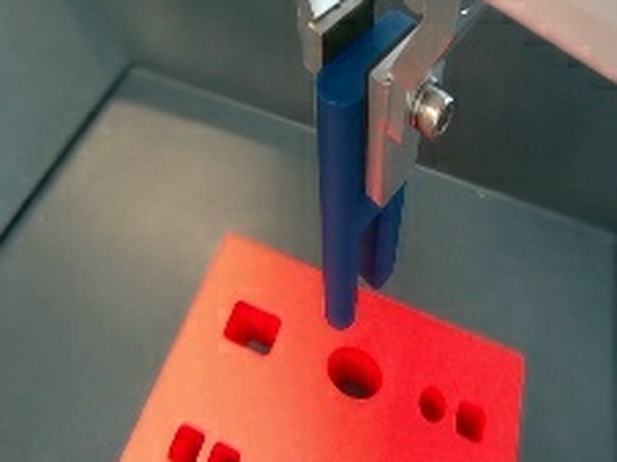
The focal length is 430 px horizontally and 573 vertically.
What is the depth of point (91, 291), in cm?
36.2
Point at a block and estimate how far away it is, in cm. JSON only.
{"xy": [301, 441], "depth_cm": 26.5}
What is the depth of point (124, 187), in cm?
41.2
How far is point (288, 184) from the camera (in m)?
0.419
